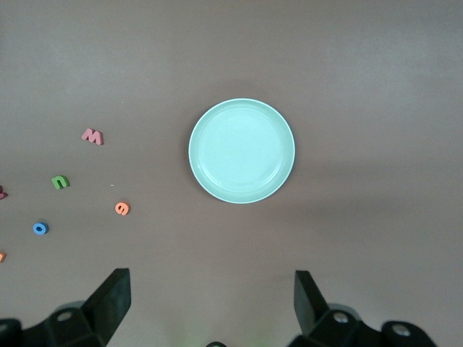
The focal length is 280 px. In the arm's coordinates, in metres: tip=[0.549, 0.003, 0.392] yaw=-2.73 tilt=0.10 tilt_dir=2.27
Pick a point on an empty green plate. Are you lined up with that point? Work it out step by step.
Empty green plate: pixel (241, 150)
Where the gripper would land: (220, 163)
Error right in the image: about 0.043 m
Error up in the image: about 0.024 m
Image right, in the arm's axes = (cos(yaw), sin(yaw)) = (cos(-2.73), sin(-2.73)) = (-0.916, -0.400)
Image up, in the arm's axes = (-sin(yaw), cos(yaw)) = (0.400, -0.916)
Move = error right * image right + error up * image up = 0.043 * (-0.916, -0.400) + 0.024 * (0.400, -0.916) = (-0.030, -0.039) m
Goal = tip + move = (0.549, 0.003) + (-0.030, -0.039) = (0.519, -0.036) m
Distance to move = sqrt((-0.030)^2 + (-0.039)^2) = 0.049 m
Lined up (within 0.02 m)? 0.049 >= 0.02, so no
